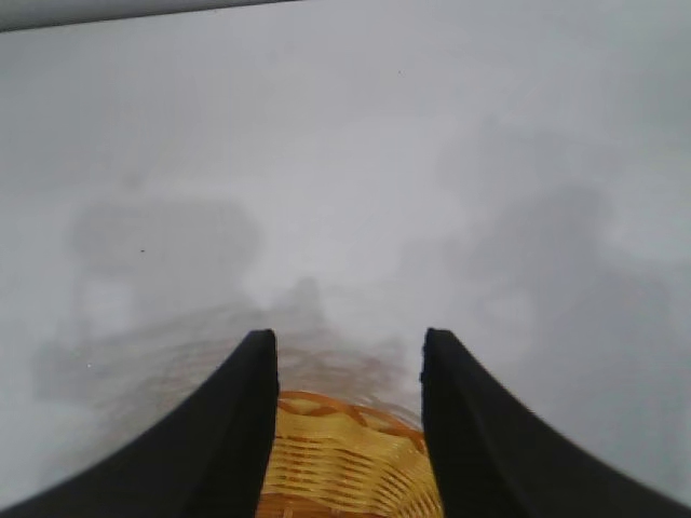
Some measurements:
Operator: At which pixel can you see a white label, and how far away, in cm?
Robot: There isn't a white label in this view.
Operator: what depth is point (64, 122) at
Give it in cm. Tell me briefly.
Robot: Measured from the camera, point (64, 122) is 26.1 cm away.
